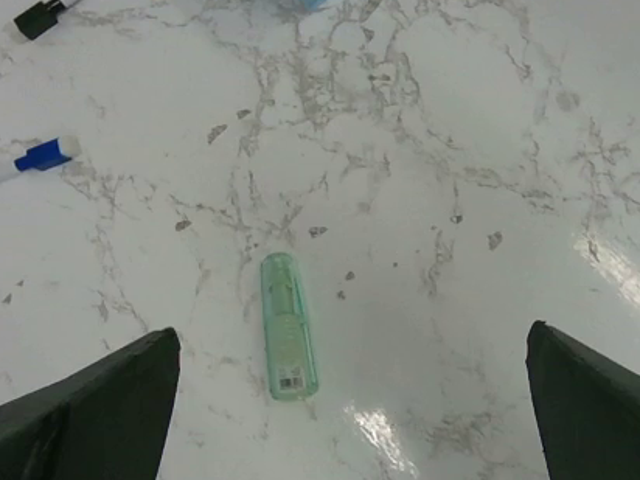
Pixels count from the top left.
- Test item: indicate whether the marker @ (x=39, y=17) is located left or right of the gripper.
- From what I can see, left.
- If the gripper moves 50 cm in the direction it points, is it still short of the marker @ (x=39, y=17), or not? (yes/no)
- No.
